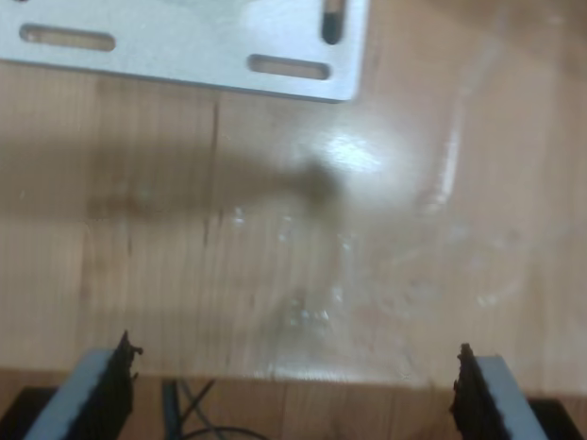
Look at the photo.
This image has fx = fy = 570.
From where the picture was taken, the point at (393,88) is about 0.217 metres away.
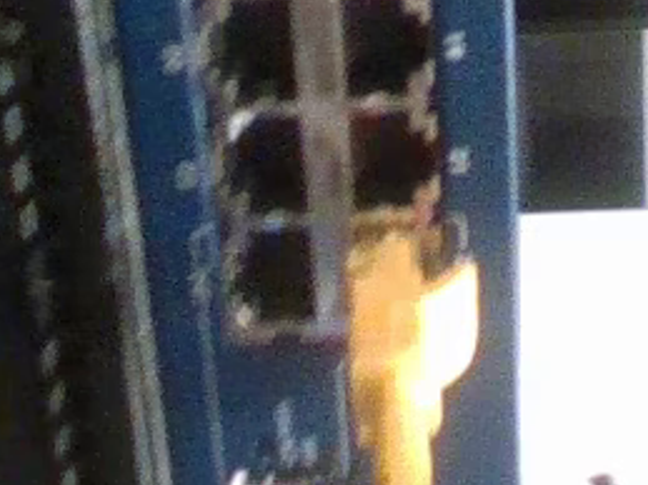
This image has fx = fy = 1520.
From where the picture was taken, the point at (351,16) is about 0.171 metres away.
